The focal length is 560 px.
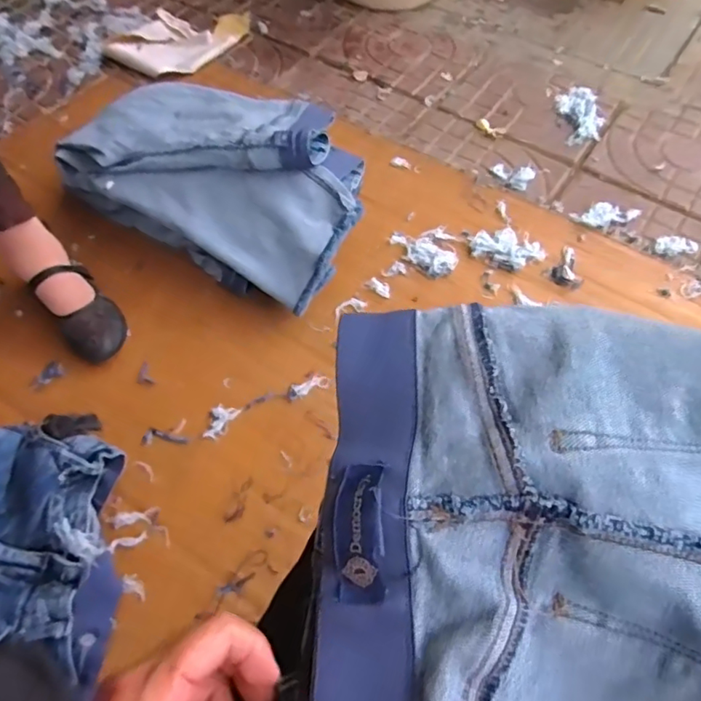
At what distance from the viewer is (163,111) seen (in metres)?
0.976

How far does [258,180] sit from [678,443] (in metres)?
0.734

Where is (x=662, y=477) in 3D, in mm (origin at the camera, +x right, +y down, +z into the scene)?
(139, 57, 249)

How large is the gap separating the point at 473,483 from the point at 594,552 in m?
0.058

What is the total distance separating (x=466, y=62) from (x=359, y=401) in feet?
4.000

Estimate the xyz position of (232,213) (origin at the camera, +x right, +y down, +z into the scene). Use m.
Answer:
(-0.180, -0.208, 0.849)

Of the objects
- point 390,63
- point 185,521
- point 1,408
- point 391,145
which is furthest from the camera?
point 390,63

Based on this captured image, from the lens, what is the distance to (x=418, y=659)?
0.779 ft

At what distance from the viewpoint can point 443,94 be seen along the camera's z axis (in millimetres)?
1201

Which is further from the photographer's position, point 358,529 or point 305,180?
point 305,180

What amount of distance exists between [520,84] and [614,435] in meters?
1.168

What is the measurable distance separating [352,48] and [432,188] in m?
0.526

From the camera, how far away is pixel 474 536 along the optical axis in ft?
0.821

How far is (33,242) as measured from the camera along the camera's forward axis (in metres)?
0.820

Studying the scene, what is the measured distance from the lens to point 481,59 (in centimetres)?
128.2

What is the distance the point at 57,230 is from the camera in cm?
100.5

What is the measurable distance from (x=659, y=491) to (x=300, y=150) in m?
0.710

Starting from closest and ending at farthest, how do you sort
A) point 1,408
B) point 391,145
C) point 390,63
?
point 1,408 → point 391,145 → point 390,63

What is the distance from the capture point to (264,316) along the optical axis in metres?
0.870

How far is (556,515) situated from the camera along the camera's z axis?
0.250 meters

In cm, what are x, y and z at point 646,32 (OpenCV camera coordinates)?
(72.5, -78.1, 137.2)

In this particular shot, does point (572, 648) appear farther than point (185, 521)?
No

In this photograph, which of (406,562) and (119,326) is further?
(119,326)
